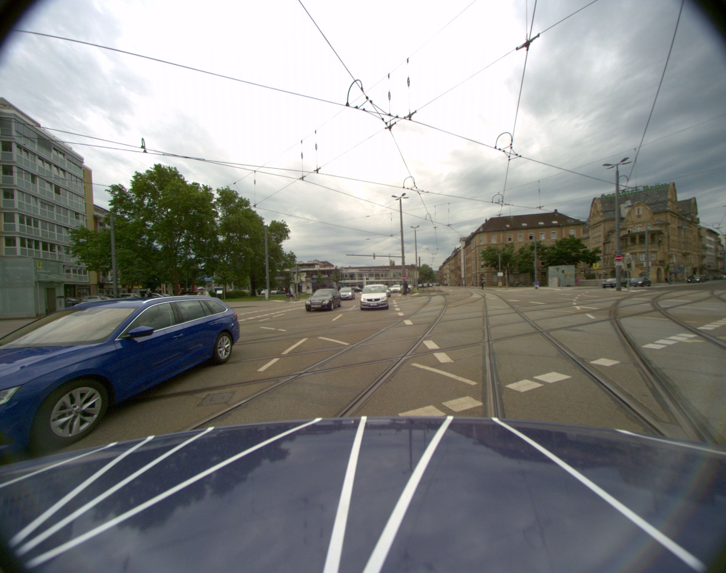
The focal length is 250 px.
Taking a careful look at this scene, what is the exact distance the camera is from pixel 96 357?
3025mm

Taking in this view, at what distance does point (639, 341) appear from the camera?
630cm

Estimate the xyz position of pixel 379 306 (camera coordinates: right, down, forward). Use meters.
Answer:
(0.98, 1.07, 16.14)

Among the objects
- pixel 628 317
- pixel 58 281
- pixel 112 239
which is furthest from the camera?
pixel 112 239

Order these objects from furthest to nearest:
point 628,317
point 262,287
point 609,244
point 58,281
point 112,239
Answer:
1. point 609,244
2. point 262,287
3. point 112,239
4. point 58,281
5. point 628,317

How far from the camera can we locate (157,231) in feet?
112

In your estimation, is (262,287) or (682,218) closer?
(262,287)

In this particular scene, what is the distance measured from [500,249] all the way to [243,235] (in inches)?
2214

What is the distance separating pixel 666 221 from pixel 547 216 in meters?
26.5

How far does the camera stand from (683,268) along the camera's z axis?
76425 millimetres

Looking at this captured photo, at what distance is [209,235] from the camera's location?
123ft

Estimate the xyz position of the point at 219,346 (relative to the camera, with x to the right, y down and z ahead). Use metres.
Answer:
(-2.96, 1.17, 5.21)

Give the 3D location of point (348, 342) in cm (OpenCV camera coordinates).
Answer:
(-47, 157, 751)

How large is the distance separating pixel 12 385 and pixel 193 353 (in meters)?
2.06

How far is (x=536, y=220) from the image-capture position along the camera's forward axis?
67.7 m

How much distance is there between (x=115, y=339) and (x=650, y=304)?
20925mm

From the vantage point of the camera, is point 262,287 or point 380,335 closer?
point 380,335

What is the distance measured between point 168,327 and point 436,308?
45.0 ft

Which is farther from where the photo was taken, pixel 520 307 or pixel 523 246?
pixel 523 246

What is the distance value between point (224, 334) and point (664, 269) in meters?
101

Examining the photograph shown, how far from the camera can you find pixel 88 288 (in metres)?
41.5

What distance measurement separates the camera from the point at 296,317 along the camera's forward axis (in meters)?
14.0

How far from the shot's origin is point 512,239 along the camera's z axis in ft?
203
